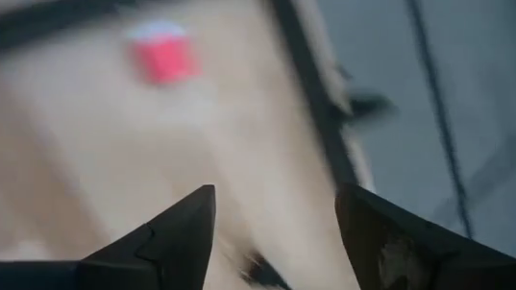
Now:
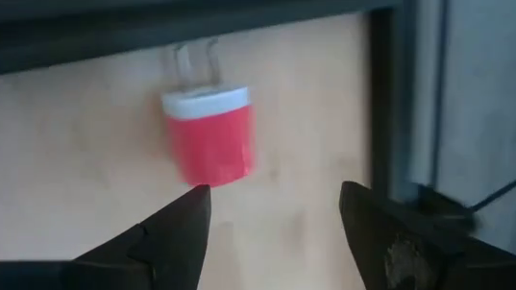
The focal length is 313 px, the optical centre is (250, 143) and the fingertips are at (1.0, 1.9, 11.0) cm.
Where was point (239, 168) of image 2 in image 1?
[187, 69]
